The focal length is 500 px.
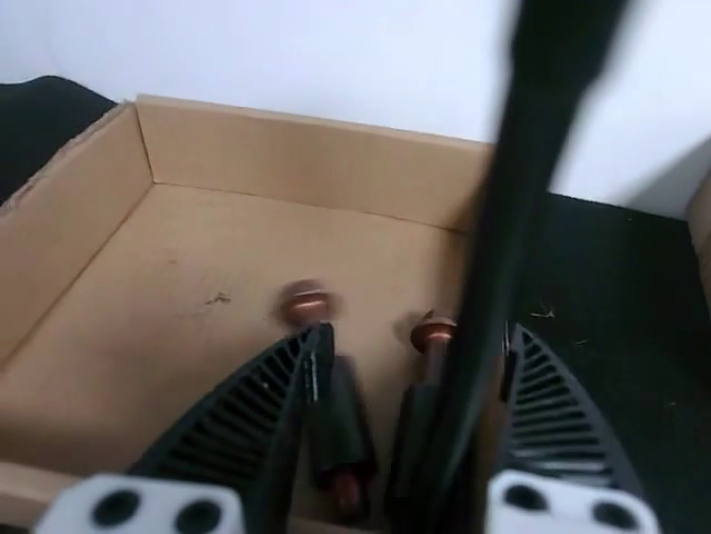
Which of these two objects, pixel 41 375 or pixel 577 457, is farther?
pixel 41 375

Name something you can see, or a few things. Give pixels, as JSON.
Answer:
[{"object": "black cable", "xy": [523, 221]}]

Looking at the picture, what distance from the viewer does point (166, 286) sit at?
197 millimetres

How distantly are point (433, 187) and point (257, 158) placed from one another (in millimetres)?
80

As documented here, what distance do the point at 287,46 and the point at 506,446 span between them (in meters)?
0.21

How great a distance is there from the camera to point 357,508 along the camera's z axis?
0.427 feet

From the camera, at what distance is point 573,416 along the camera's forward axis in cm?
9.3

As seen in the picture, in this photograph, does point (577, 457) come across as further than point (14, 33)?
No

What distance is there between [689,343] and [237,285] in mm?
174

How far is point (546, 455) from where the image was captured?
0.09m

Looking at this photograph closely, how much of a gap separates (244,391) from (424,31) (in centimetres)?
17.8

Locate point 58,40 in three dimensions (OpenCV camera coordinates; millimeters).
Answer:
(-163, -119, 263)

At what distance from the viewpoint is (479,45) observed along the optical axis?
8.44 inches

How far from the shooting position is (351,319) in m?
0.19

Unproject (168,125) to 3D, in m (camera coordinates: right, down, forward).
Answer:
(-0.087, -0.062, 0.220)

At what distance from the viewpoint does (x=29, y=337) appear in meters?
0.17

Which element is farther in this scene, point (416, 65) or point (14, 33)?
point (14, 33)

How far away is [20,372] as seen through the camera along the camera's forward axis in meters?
0.17
